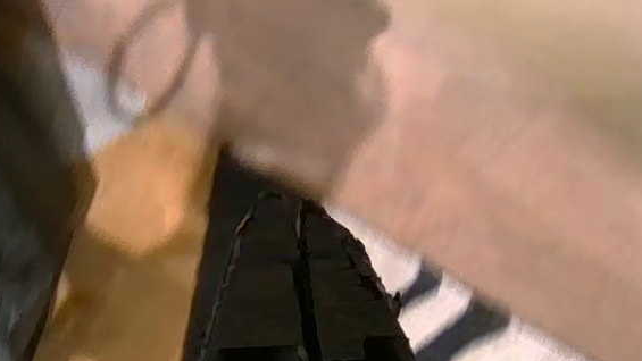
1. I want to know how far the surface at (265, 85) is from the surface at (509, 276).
Somewhere around 25.5 centimeters.
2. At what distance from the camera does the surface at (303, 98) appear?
The camera is 54.6 centimeters from the surface at (303, 98).
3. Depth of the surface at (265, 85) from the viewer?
The depth is 54.3 centimeters.
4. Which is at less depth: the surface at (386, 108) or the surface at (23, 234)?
The surface at (23, 234).
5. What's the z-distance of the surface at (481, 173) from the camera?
The depth is 57.2 centimeters.
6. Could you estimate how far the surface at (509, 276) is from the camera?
About 61.9 centimeters from the camera.
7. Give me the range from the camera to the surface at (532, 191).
57.9 centimeters, roughly.
